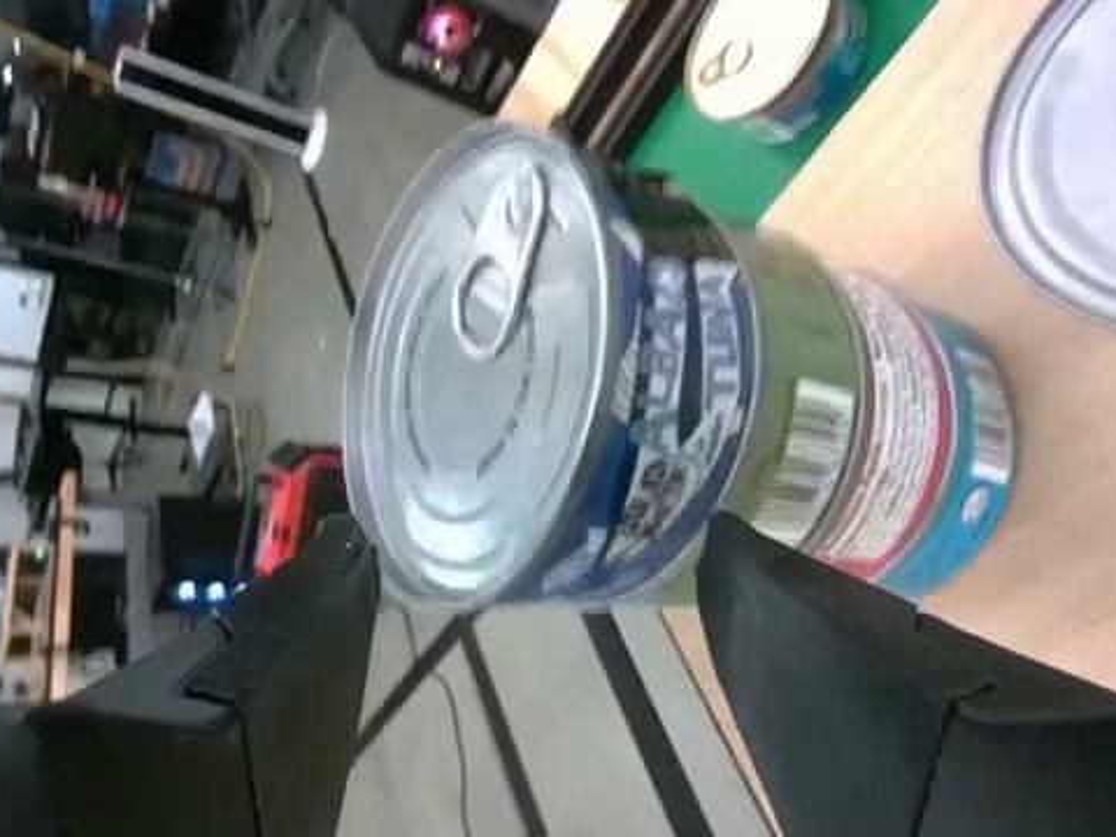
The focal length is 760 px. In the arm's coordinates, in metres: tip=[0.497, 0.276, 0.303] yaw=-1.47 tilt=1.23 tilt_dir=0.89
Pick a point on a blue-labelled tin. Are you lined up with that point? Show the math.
Blue-labelled tin: pixel (526, 382)
Where the gripper would land if lowered straight down: (566, 560)
Gap right in the image: about 0.002 m
Gap up in the image: about 0.027 m
Image right, in the arm's axes = (cos(yaw), sin(yaw)) = (cos(-1.47), sin(-1.47)) = (0.101, -0.995)
Image up, in the arm's axes = (-sin(yaw), cos(yaw)) = (0.995, 0.101)
Move = gap right * image right + gap up * image up = 0.002 * (0.101, -0.995) + 0.027 * (0.995, 0.101) = (0.027, 0.001) m
Goal = tip + move = (0.497, 0.276) + (0.027, 0.001) = (0.524, 0.277) m
Distance to move = sqrt(0.027^2 + 0.001^2) = 0.027 m
Lined up (within 0.02 m)? 0.027 >= 0.02, so no
